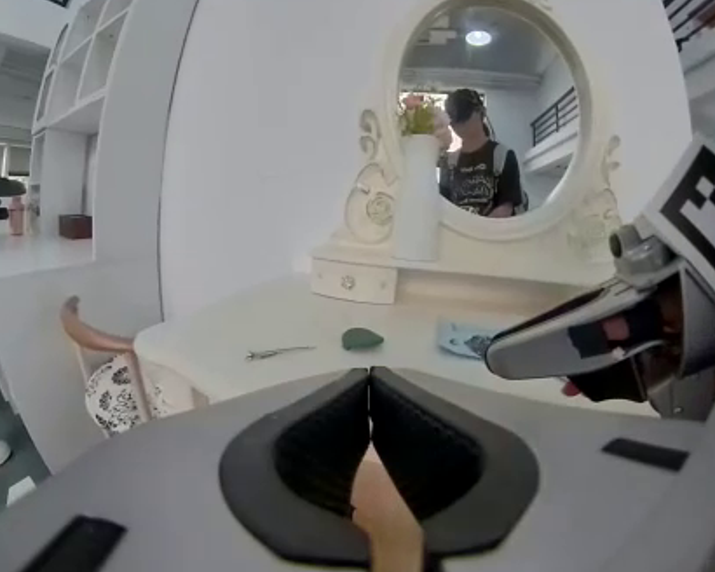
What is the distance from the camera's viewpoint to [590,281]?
1.304 feet

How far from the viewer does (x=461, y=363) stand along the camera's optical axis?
12.29 inches

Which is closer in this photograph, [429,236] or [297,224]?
[429,236]

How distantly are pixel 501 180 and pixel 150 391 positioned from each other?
2.606 ft

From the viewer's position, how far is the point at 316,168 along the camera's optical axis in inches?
23.72

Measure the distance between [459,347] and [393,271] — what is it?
0.199 m

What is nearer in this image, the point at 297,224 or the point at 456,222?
the point at 456,222

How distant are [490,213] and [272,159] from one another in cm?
56.6

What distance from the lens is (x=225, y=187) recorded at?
2.284 ft

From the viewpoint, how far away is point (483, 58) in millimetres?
456

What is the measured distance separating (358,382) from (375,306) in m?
0.398

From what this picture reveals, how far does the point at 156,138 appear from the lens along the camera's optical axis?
0.692 m

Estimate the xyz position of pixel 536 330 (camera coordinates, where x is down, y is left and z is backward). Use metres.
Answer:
(0.029, -0.103, -0.136)

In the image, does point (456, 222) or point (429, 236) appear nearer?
point (429, 236)

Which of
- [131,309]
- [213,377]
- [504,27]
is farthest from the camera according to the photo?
[131,309]

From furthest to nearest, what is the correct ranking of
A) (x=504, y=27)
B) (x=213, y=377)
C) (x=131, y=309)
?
(x=131, y=309) → (x=504, y=27) → (x=213, y=377)

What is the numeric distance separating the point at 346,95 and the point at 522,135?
1.439 ft

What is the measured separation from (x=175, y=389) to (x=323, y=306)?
267 mm

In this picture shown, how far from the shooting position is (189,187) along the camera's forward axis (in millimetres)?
740

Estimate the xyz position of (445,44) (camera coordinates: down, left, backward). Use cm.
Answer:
(-59.0, -21.6, -46.5)

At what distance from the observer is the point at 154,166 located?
0.723m

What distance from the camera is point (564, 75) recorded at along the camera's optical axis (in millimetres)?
409

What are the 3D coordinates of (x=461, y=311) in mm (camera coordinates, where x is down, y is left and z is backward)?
(52, -198, -487)
